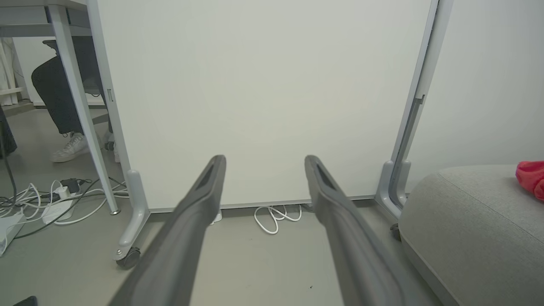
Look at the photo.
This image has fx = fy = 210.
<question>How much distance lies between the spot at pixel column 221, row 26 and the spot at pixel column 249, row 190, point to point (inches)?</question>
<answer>Approximately 21.8 inches</answer>
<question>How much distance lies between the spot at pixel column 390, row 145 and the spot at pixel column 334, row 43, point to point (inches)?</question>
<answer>Approximately 17.8 inches</answer>
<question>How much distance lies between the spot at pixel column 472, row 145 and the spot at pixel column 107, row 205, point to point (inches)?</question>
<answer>Approximately 63.6 inches</answer>
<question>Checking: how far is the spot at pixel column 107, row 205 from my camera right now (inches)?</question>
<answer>Approximately 35.7 inches</answer>
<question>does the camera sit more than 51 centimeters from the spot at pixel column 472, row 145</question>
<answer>Yes</answer>
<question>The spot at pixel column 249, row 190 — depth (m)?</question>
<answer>Approximately 0.800 meters</answer>
